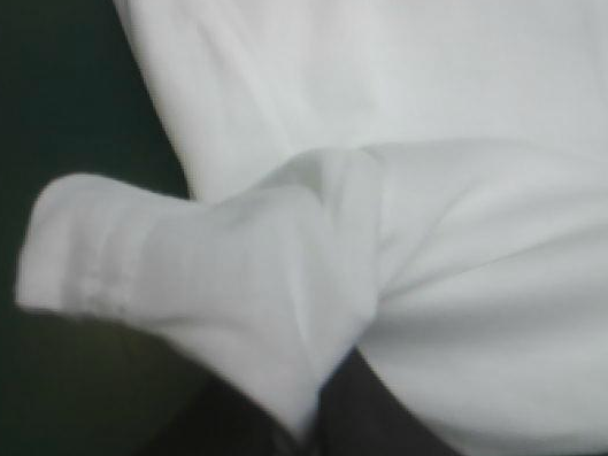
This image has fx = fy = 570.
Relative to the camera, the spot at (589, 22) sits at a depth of 19.1 centimetres.
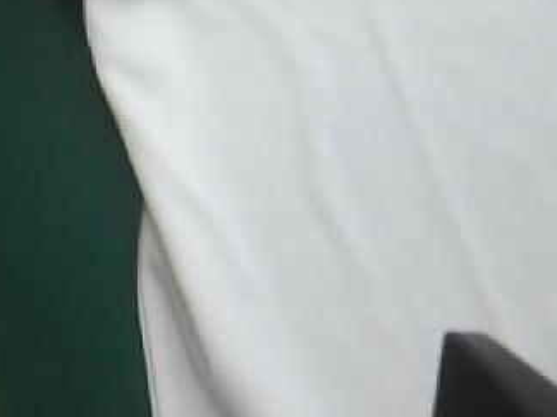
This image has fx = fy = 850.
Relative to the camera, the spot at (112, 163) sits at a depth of 31.4 centimetres.
